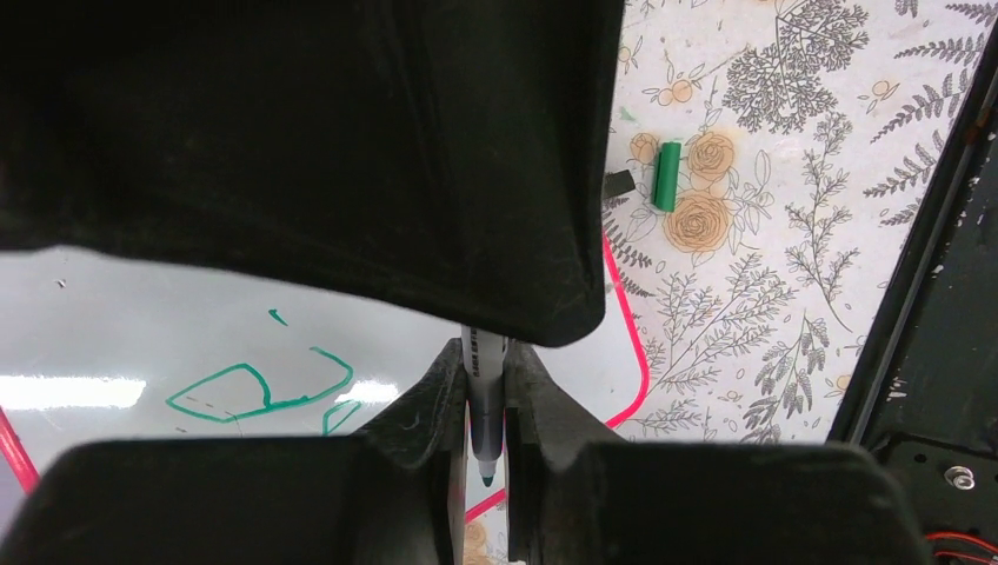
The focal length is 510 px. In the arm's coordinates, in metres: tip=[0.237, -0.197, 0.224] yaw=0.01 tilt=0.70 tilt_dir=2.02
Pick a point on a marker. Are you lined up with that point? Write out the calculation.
Marker: at (483, 346)
Spot straight below the gripper: (603, 242)
Gap right in the picture ≈ 0.011 m (as if seen from straight overhead; perspective puts the point's pixel left of the landing spot)
Gap up in the picture ≈ 0.016 m (as if seen from straight overhead; perspective puts the point's pixel below the landing spot)
Picture right, in the arm's axes = (cos(yaw), sin(yaw)) = (cos(0.01), sin(0.01)) = (1.000, 0.010)
Picture up, in the arm's axes = (-sin(yaw), cos(yaw)) = (-0.010, 1.000)
Move = gap right × picture right + gap up × picture up = 0.011 × (1.000, 0.010) + 0.016 × (-0.010, 1.000) = (0.011, 0.016) m
New position = tip + move = (0.237, -0.197) + (0.011, 0.016) = (0.248, -0.181) m
Distance to move = √(0.011² + 0.016²) = 0.019 m
Lined up (within 0.02 m)? 0.019 < 0.02, so yes
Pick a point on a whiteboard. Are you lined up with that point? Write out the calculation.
Whiteboard: at (154, 350)
Spot straight below the gripper: (603, 242)
Gap right in the picture ≈ -0.156 m
Gap up in the picture ≈ -0.024 m
Picture right, in the arm's axes = (cos(yaw), sin(yaw)) = (cos(0.01), sin(0.01)) = (1.000, 0.010)
Picture up, in the arm's axes = (-sin(yaw), cos(yaw)) = (-0.010, 1.000)
Move = gap right × picture right + gap up × picture up = -0.156 × (1.000, 0.010) + (-0.024) × (-0.010, 1.000) = (-0.156, -0.026) m
New position = tip + move = (0.237, -0.197) + (-0.156, -0.026) = (0.081, -0.223) m
Distance to move = √((-0.156)² + (-0.026)²) = 0.158 m
Lined up (within 0.02 m)? 0.158 ≥ 0.02, so no
